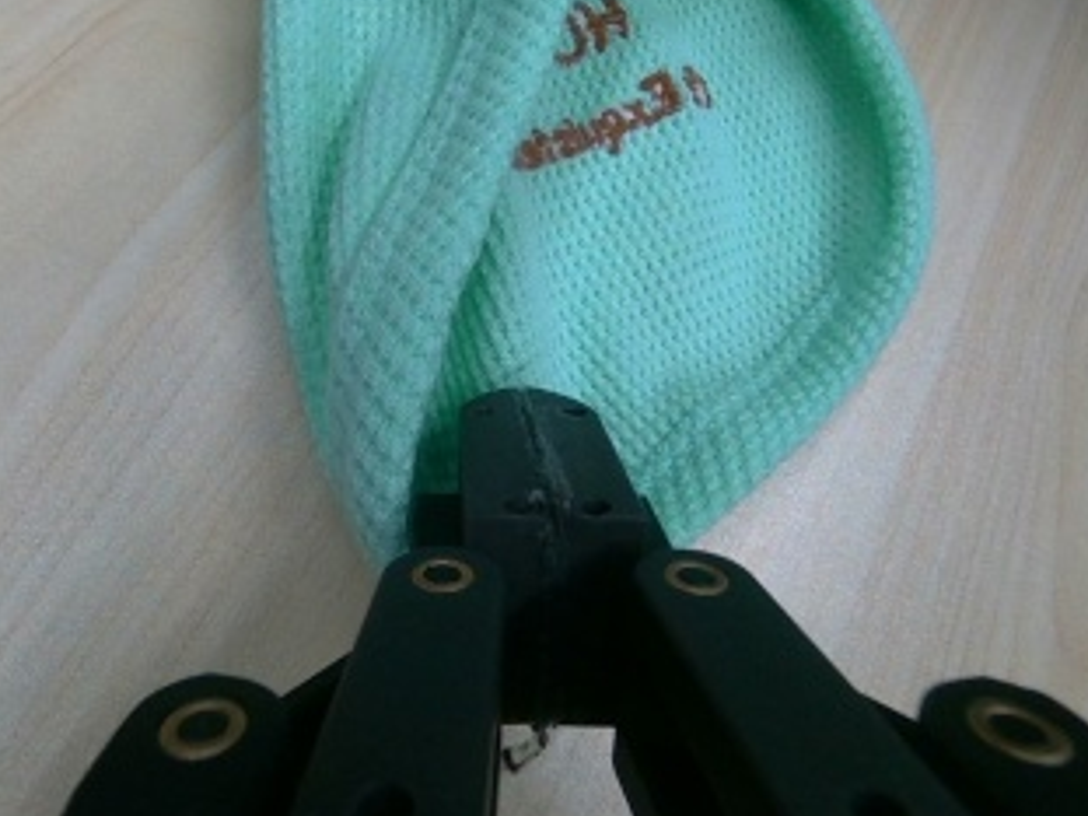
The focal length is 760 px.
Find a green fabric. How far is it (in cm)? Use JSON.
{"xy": [599, 183], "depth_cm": 11.0}
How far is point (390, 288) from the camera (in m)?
0.093
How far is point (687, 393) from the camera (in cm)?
10.4
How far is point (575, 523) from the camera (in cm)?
7.6
